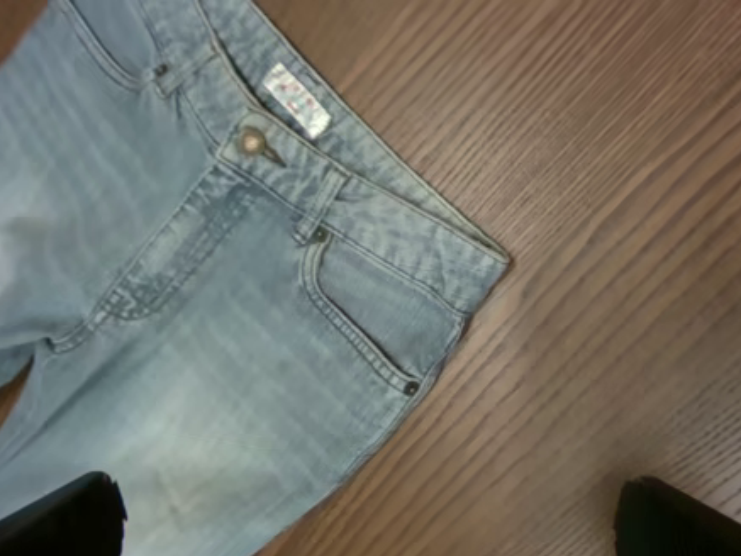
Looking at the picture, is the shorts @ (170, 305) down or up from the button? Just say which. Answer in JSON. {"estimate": "down"}
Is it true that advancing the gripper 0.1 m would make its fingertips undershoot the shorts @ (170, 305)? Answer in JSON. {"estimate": true}
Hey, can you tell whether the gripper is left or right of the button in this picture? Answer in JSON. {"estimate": "right"}
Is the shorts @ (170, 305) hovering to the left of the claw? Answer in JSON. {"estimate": true}
